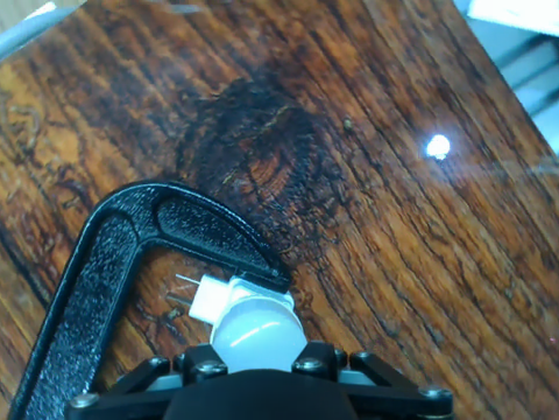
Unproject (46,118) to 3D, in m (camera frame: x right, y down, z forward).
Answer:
(-0.154, -0.060, 0.346)

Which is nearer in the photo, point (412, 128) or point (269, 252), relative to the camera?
point (269, 252)

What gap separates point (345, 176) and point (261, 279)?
9.2 centimetres

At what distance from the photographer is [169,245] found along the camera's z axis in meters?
0.336

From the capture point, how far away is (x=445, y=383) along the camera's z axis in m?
0.371

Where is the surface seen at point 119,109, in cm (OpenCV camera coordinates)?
(-10.7, -6.7, 34.9)

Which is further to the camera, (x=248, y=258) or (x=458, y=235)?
(x=458, y=235)

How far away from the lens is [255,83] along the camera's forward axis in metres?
0.355

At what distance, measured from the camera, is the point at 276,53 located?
1.164 feet

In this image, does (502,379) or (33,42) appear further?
(502,379)

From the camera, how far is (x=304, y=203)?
361mm

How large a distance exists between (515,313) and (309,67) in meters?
0.223

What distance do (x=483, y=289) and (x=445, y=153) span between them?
0.099 metres

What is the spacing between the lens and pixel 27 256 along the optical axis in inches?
13.71

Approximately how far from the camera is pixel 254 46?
354 millimetres

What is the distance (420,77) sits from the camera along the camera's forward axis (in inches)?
14.28

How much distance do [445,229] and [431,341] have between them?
0.257 feet

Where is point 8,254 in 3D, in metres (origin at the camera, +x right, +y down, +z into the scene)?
(-0.179, 0.030, 0.348)

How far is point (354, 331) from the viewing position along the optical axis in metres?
0.367

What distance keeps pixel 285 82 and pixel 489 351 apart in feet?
0.769

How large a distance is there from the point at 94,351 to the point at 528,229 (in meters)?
0.305
